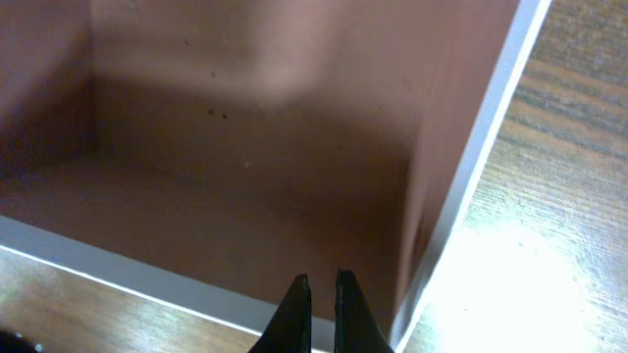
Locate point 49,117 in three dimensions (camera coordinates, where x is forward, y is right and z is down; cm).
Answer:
(16.4, -13.6, -3.1)

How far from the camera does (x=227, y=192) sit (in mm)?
190

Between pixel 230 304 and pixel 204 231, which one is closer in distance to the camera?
pixel 230 304

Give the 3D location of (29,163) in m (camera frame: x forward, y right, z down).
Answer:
(0.160, -0.143, -0.006)

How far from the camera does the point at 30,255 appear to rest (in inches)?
4.54

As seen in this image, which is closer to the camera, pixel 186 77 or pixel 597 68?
pixel 597 68

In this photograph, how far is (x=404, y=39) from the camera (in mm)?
147

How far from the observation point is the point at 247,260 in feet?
0.438

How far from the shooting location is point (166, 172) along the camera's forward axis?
0.642 feet

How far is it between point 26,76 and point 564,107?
0.251 metres

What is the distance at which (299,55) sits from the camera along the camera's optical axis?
159mm

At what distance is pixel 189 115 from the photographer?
18.3 cm

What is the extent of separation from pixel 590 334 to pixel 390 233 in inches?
5.00

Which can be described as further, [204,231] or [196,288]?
[204,231]

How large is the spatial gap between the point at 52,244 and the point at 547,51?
21.8cm

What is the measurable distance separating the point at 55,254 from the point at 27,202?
4.4cm

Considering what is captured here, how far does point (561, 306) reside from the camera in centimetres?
17.4

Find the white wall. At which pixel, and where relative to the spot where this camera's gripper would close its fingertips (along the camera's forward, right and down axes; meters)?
[469, 172], offset (-0.018, 0.039, -0.036)
